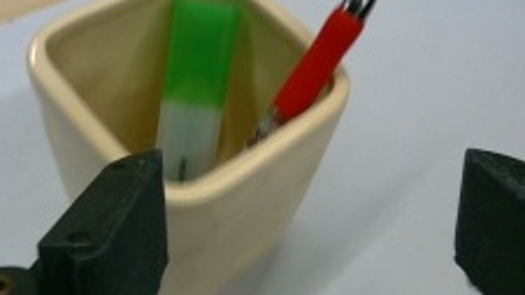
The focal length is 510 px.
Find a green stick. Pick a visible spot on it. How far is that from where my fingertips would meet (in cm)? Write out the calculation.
Where the fingertips would meet: at (314, 182), depth: about 11.4 cm
Green stick: at (193, 80), depth: about 18.7 cm
Forward = object depth - fingertip depth = 18.7 - 11.4 = 7.3 cm
Right of the fingertips: about -3.8 cm
Down from the fingertips: about -3.3 cm
Distance = sqrt(forward^2 + right^2 + down^2) = sqrt(7.3^2 + (-3.8)^2 + (-3.3)^2) = 8.9 cm
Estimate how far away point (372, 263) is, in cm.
25.5
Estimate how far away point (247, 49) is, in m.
0.195
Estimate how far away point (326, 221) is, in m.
0.264
